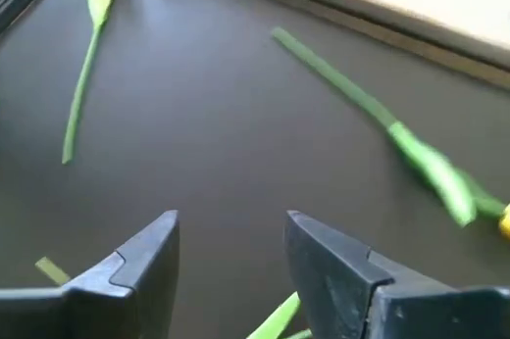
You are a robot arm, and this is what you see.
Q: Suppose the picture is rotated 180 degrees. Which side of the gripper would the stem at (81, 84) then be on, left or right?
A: Right.
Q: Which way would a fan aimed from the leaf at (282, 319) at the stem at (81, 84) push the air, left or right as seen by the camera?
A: Left.
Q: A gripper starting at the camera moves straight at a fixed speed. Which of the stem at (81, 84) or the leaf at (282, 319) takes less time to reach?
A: The leaf.
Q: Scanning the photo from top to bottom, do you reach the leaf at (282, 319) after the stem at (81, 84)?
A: Yes.
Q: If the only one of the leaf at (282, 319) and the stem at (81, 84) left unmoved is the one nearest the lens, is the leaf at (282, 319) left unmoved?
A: Yes.
